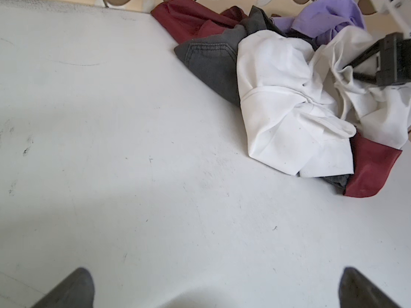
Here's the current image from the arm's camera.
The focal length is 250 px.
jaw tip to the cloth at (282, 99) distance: 31.5 cm
